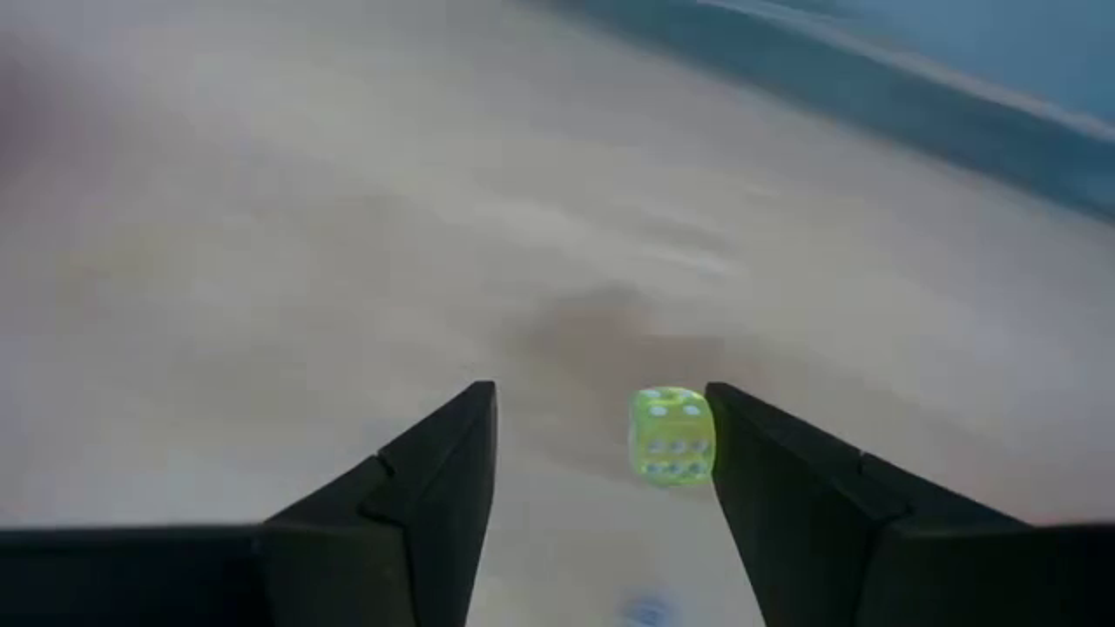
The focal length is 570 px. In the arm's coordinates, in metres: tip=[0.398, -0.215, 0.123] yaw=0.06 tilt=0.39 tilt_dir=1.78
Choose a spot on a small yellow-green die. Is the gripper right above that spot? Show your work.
Small yellow-green die: pixel (671, 434)
Going straight down, the gripper lands at: (598, 363)
Offset right in the picture: about 0.012 m
Offset up in the picture: about -0.005 m
Picture right, in the arm's axes = (cos(yaw), sin(yaw)) = (cos(0.06), sin(0.06)) = (0.998, 0.060)
Picture up, in the arm's axes = (-sin(yaw), cos(yaw)) = (-0.060, 0.998)
Move = offset right * picture right + offset up * picture up = 0.012 * (0.998, 0.060) + (-0.005) * (-0.060, 0.998) = (0.012, -0.004) m
Goal = tip + move = (0.398, -0.215) + (0.012, -0.004) = (0.410, -0.219) m
Length of the move = sqrt(0.012^2 + (-0.004)^2) = 0.013 m
Lined up (within 0.02 m)? 0.013 < 0.02, so yes
